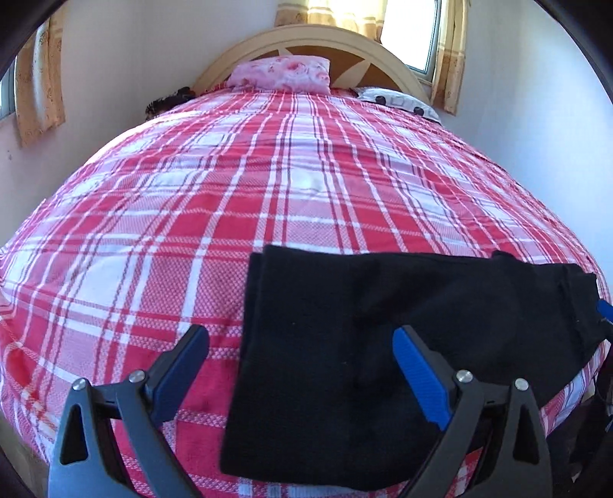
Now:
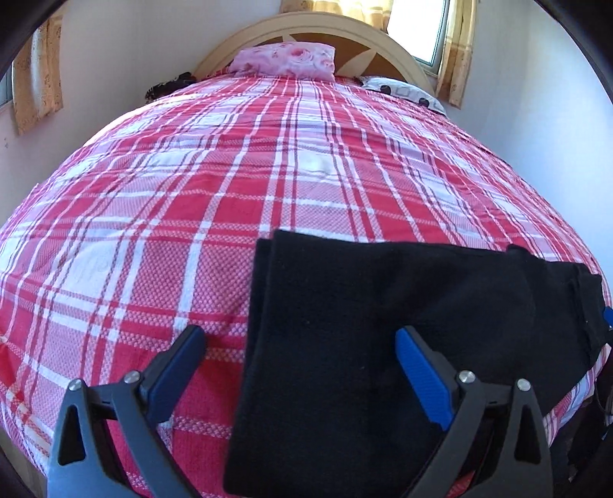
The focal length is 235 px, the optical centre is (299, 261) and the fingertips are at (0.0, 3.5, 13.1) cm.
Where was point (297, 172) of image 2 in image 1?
[289, 191]
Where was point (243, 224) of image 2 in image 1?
[239, 240]
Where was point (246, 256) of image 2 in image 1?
[242, 269]
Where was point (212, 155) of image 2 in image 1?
[210, 175]
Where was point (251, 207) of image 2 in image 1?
[247, 224]
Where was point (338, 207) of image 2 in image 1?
[326, 222]
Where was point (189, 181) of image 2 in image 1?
[191, 201]
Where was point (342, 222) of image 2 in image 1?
[329, 236]
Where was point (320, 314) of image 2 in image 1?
[306, 319]
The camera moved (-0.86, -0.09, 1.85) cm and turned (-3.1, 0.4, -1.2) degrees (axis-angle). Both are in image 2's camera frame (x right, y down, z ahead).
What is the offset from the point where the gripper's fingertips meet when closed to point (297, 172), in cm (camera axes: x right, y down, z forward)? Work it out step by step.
In image 1: (289, 191)
Lens distortion: small
Without the rotation = (289, 191) rotated by (3.1, -0.4, 1.2) degrees = (289, 177)
Disparity in x = 289 − 297 = -8 px, too small to triangulate
Depth by eye ≈ 21.7 cm
Right of the camera ≈ -0.2 cm
Down from the camera ≈ -8.6 cm
From the fingertips = (right, down, depth) − fingertips = (-0.2, -8.6, 21.7) − (0.0, 3.5, 13.1) = (-0.2, -12.1, 8.6) cm
Between the fingers? no
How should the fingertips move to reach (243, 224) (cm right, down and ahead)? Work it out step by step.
In image 1: (239, 240)
Lens distortion: small
Without the rotation = (239, 240) rotated by (3.1, -0.4, 1.2) degrees = (237, 226)
Disparity in x = 237 − 243 = -6 px, too small to triangulate
Depth by eye ≈ 15.6 cm
Right of the camera = (x − centre x) × depth ÷ focal length = (243 − 299) × 15.6 ÷ 235 = -3.7 cm
Down from the camera = (y − centre y) × depth ÷ focal length = (224 − 261) × 15.6 ÷ 235 = -2.5 cm
From the fingertips = (right, down, depth) − fingertips = (-3.7, -2.5, 15.6) − (0.0, 3.5, 13.1) = (-3.7, -6.0, 2.5) cm
Between the fingers? no
